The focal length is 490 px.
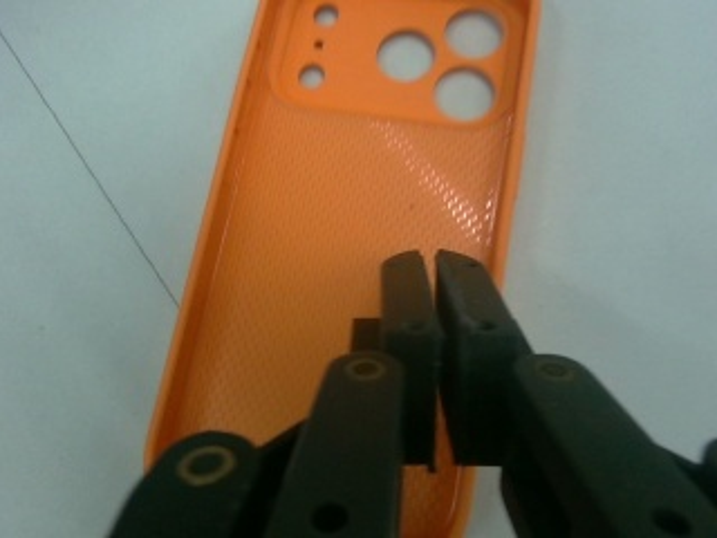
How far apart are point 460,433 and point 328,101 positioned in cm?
10.0

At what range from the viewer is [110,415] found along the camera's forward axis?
0.13m

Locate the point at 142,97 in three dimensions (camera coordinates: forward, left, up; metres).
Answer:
(0.148, 0.064, 0.051)

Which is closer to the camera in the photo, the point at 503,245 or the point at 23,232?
the point at 503,245

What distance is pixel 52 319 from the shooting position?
0.14 metres

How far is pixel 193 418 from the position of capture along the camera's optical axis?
0.11 m

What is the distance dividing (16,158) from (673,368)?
7.45 inches

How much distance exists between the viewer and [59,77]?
0.15m

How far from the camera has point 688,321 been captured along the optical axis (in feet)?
0.38

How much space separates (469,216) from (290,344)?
0.186 feet

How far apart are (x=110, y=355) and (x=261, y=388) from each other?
50 mm

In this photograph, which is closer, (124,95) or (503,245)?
(503,245)

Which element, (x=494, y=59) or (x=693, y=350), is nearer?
(x=693, y=350)

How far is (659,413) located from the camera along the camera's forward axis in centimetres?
11.1

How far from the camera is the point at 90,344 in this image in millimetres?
133

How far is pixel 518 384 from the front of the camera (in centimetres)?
6.7

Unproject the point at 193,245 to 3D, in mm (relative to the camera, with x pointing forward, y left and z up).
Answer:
(135, 45, 6)
